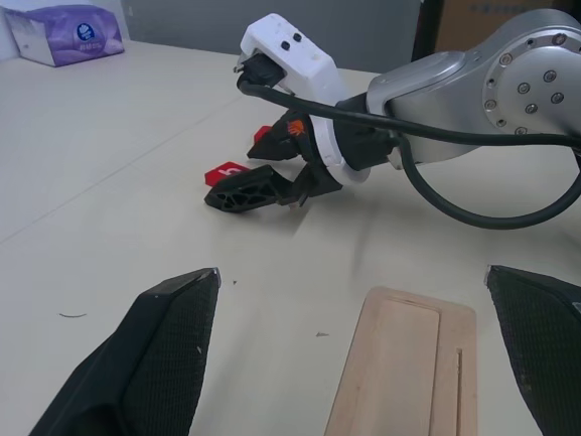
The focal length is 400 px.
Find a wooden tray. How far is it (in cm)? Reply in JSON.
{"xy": [406, 397], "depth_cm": 18.0}
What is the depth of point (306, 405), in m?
0.179
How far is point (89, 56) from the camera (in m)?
0.619
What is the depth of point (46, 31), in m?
0.559
